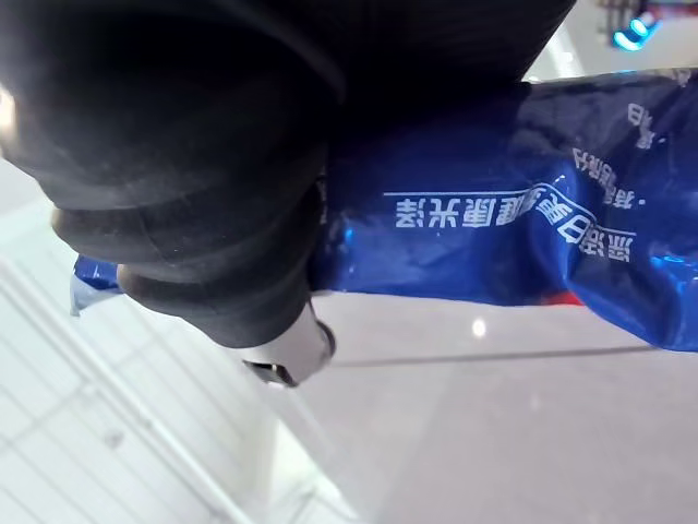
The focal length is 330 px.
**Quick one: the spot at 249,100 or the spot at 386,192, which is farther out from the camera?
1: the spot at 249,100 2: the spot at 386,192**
2

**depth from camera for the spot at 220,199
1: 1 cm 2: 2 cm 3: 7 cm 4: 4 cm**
3

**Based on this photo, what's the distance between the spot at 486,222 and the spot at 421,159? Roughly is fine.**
2 cm

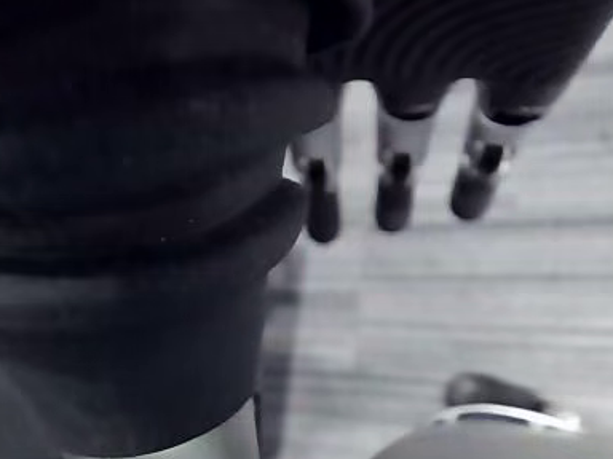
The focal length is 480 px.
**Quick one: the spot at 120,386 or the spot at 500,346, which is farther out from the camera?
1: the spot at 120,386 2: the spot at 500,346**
2

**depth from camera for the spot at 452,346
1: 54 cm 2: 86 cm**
1

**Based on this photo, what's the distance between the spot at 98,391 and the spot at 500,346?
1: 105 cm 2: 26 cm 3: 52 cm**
3

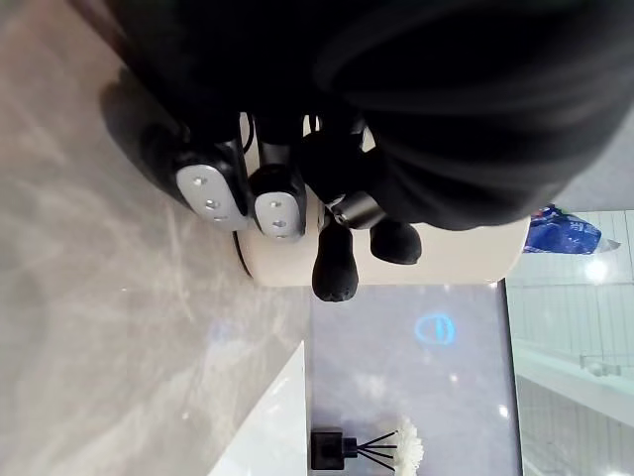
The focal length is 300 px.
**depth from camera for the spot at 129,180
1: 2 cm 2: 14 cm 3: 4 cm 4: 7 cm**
4

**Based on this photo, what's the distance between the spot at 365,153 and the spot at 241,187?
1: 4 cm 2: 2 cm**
1

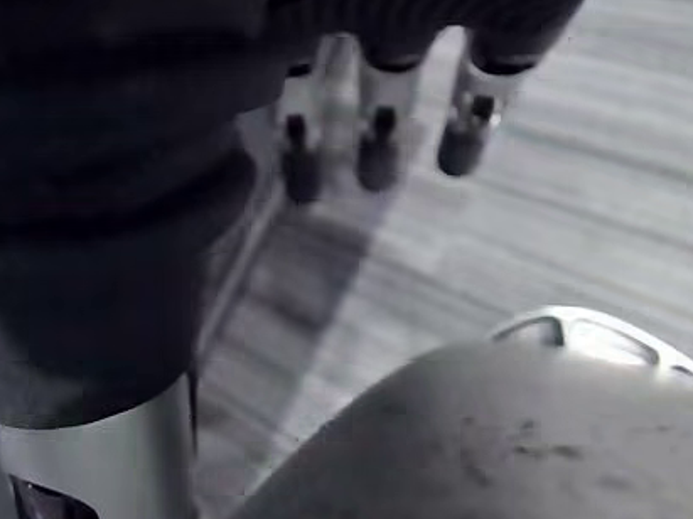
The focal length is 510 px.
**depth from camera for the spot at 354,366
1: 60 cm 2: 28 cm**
1

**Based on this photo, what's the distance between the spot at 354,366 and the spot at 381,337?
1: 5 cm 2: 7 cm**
1

